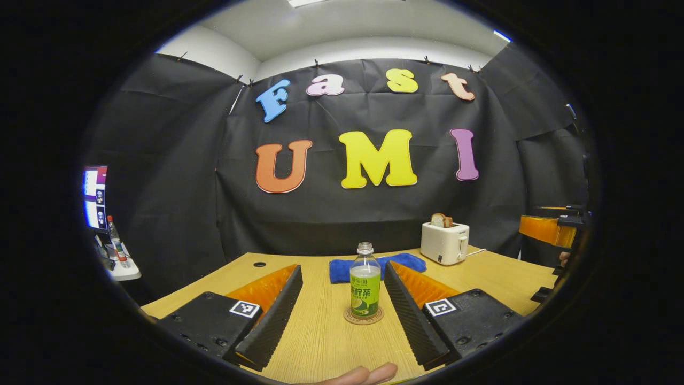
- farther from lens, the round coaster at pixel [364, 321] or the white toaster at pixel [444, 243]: white toaster
